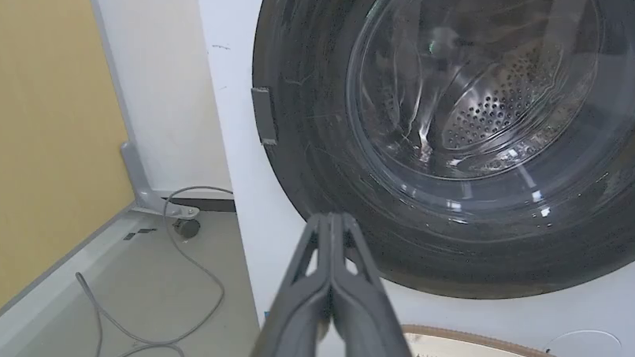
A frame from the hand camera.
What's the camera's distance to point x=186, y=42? Around 101 cm
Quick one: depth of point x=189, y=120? Around 111 cm
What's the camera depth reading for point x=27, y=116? Around 83 cm
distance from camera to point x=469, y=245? Around 46 cm
